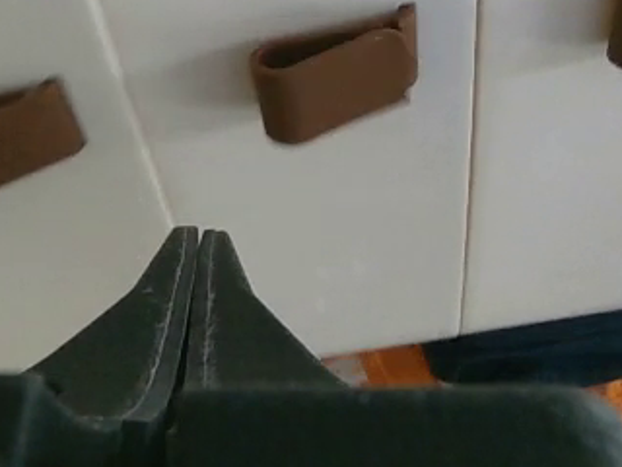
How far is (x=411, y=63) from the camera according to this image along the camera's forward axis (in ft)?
0.542

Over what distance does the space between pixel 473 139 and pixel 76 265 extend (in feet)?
0.357

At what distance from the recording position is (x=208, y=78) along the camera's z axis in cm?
16.4

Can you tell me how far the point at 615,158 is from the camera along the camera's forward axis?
20.4 cm

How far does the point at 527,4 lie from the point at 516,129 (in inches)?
1.42

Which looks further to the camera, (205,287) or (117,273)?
(117,273)

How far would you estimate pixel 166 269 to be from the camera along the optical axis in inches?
4.72

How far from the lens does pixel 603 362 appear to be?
532 millimetres

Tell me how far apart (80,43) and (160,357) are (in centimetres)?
9.1

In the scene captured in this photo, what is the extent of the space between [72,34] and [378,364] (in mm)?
447

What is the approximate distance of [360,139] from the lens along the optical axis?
185 mm

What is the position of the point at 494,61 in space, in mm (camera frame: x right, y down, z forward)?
(41, -39, 174)

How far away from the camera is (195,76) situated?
163 mm

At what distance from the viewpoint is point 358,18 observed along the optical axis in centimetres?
15.9

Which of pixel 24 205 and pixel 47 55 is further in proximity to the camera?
pixel 24 205

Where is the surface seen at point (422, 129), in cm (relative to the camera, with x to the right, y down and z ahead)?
(2.7, -2.5, 18.6)

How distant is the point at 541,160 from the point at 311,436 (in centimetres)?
17.9

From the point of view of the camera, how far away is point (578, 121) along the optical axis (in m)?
0.192

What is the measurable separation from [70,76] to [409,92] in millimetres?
75

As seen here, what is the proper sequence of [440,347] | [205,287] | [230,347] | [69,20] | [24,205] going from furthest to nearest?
1. [440,347]
2. [24,205]
3. [69,20]
4. [205,287]
5. [230,347]

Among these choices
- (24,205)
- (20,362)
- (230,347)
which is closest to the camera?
(230,347)

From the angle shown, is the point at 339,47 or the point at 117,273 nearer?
the point at 339,47

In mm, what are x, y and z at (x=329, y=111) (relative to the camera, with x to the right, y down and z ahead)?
(4, -26, 162)
